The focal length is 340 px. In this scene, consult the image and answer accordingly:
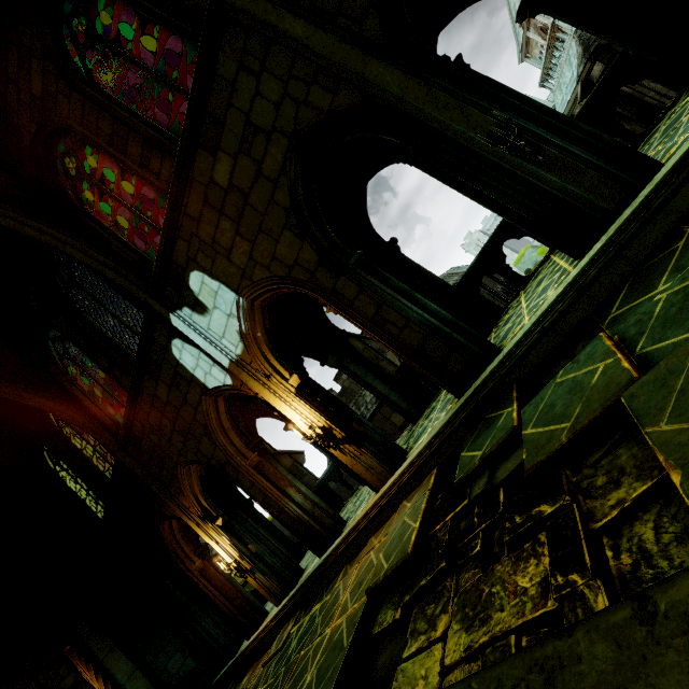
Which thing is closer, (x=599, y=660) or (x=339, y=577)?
(x=599, y=660)

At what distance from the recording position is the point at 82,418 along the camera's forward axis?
1125 cm

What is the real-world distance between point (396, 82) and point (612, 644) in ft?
19.2

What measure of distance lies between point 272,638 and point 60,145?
13922 millimetres

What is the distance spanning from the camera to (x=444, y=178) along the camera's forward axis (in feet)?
17.8

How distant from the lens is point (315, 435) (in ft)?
23.0

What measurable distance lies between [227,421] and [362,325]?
16.7ft

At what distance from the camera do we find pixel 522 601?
7.55ft

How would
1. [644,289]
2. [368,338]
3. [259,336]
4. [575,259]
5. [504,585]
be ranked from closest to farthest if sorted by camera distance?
[504,585] → [644,289] → [575,259] → [259,336] → [368,338]

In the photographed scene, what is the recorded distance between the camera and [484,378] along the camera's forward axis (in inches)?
189

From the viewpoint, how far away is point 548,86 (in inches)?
916

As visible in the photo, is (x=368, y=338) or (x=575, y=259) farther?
(x=368, y=338)

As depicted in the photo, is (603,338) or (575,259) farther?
(575,259)

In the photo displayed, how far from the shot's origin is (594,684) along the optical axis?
1148 mm

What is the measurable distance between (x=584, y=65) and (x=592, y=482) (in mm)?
21189

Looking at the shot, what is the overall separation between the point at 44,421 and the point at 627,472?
17328mm

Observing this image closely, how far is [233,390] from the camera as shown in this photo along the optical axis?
27.1 feet

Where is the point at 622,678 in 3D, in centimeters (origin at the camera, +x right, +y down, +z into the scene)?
(88, 105, 108)

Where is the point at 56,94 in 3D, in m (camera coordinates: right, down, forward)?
(-6.41, -5.57, 7.67)

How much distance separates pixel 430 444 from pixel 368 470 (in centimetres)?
204

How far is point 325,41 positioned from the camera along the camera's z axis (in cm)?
498

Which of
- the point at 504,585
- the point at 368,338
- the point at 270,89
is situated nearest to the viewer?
the point at 504,585

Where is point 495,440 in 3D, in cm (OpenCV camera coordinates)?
(169, 107, 384)
